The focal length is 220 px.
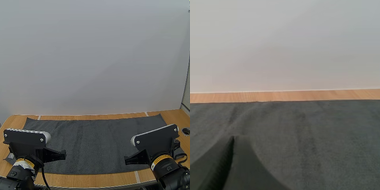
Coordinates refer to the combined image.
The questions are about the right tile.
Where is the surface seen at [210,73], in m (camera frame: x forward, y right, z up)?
(0.460, -0.158, 0.046)

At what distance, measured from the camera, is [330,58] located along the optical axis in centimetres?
48.2

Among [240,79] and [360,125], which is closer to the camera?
[360,125]

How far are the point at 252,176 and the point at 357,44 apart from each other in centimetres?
45.0

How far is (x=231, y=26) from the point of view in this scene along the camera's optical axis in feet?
1.370

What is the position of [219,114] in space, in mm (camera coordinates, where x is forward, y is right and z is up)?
(403, -122, -37)

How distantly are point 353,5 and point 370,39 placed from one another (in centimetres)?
8.1

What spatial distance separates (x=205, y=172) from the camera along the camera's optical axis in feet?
0.253

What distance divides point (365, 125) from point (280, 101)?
0.161 metres

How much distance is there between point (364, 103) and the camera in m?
0.470

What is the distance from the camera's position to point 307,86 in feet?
1.669

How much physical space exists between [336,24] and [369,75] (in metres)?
0.145

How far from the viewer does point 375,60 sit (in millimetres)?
500

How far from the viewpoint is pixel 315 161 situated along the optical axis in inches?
12.51

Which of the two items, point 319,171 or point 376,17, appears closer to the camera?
point 319,171

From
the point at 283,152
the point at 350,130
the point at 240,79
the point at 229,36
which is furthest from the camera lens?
the point at 240,79

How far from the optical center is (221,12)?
15.82 inches
